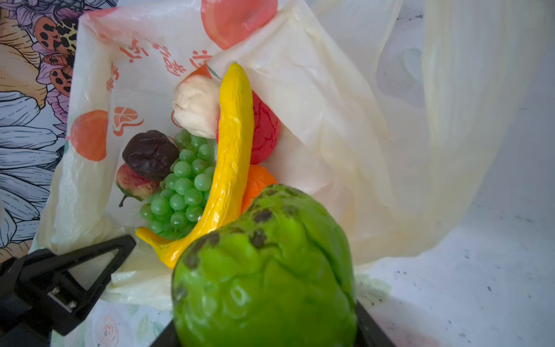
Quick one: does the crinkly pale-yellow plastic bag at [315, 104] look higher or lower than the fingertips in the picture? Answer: higher
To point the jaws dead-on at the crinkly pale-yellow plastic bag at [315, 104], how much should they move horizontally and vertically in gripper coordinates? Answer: right by 3.2 cm; up by 7.3 cm
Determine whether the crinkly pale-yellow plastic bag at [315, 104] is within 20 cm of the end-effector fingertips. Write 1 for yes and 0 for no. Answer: 1
